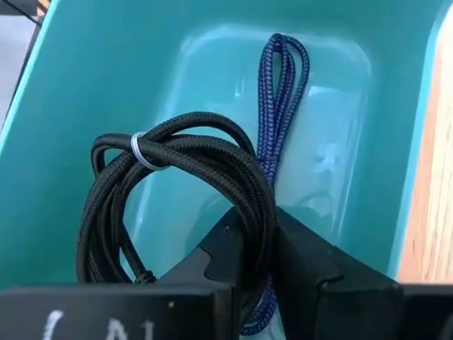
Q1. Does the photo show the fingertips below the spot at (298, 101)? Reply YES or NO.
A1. YES

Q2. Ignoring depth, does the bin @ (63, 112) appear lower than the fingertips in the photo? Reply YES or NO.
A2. NO

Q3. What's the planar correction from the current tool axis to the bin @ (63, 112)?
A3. left by 77 millimeters and up by 36 millimeters

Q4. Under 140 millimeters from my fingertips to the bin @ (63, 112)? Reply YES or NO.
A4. YES

